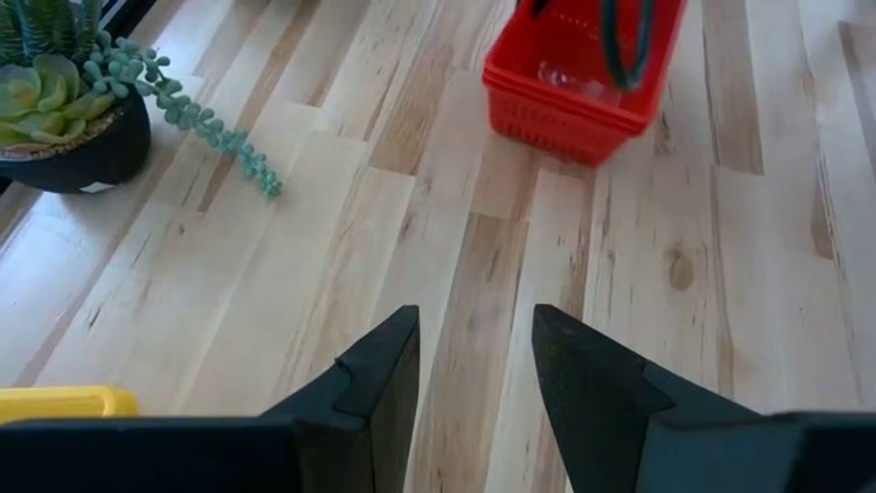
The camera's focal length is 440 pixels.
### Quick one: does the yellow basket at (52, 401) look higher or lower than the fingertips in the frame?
Lower.

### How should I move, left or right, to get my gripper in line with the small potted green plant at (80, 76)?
Left.

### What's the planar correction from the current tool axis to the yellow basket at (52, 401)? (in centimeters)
17.5 cm to the left; 6.9 cm down.

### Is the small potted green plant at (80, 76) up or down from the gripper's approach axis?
Up.

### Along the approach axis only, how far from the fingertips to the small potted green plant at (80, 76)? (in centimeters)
18.8 cm.

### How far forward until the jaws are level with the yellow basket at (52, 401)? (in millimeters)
56 mm.

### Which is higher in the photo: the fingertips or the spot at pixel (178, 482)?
The fingertips.

